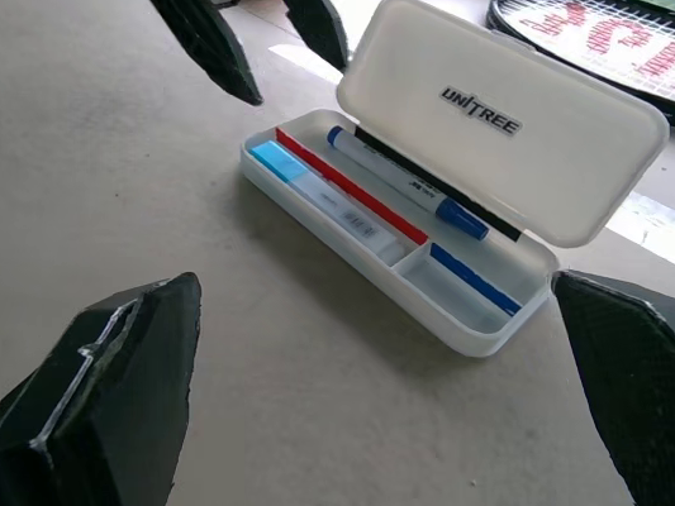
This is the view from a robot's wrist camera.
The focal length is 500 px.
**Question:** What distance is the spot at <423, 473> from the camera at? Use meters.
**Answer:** 0.203m.

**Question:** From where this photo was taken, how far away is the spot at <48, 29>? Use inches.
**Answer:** Depth: 16.1in.

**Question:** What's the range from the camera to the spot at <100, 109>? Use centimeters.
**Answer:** Somewhere near 34.4cm.

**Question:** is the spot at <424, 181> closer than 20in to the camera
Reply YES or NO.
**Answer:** YES

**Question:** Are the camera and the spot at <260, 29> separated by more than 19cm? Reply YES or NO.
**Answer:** YES

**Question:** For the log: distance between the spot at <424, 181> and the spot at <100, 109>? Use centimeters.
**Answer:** Approximately 23.2cm.

